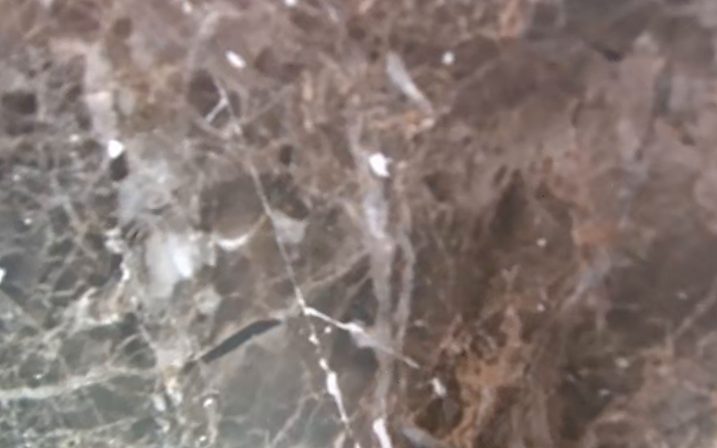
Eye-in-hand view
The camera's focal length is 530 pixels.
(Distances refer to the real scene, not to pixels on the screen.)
distance pixel 371,395 and pixel 231,177
approx. 4.5 centimetres

Let me know the depth of pixel 331,83.
approx. 9.5 centimetres

Pixel 146,117 to pixel 114,34, how far?
approx. 1.5 centimetres

Estimate the distance that separates pixel 181,259 and pixel 331,83.
approx. 4.1 centimetres

distance from camera to pixel 114,34?
approx. 10.5 centimetres

how far away is pixel 146,117 from the camera in this shot
approx. 10.4 centimetres

